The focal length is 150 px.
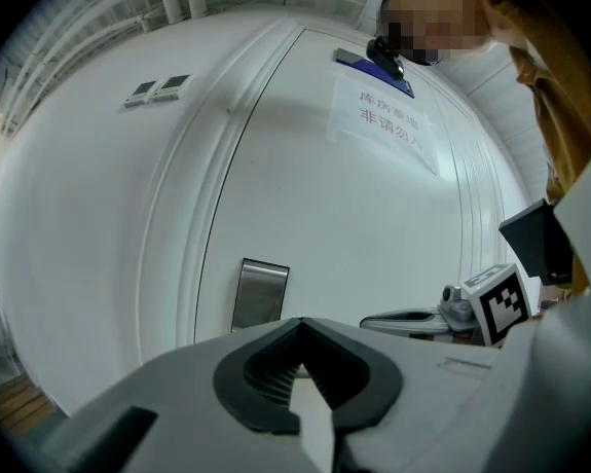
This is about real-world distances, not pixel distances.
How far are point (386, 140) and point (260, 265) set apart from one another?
1.185 feet

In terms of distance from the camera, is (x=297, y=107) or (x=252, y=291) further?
(x=297, y=107)

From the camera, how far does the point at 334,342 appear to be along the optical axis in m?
0.066

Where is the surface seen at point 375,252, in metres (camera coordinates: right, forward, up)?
(0.139, 0.251, -0.027)

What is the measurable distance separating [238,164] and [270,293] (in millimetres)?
208

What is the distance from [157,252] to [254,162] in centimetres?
20.2

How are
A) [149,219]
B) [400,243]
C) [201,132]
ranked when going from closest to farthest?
[149,219]
[201,132]
[400,243]

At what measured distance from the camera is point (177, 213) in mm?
196

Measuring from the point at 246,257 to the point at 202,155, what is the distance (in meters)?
0.178

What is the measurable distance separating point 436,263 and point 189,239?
0.475m

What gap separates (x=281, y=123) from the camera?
0.251m

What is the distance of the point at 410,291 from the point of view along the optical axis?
25.4 cm

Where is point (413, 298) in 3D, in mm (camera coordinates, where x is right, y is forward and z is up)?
(238, 254, -122)

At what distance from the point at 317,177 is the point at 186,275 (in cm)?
25.5

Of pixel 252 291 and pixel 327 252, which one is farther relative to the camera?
pixel 327 252

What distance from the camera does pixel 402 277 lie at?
0.254 m

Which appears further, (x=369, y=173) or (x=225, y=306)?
(x=369, y=173)

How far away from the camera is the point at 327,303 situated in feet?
0.754

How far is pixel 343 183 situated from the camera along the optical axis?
25.5 cm

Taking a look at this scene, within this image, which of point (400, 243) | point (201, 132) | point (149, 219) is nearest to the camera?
point (149, 219)

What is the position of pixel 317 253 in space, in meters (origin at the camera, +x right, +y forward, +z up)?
(0.033, 0.236, -0.026)

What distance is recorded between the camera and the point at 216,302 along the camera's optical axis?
20.2cm

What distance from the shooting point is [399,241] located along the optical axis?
260 mm
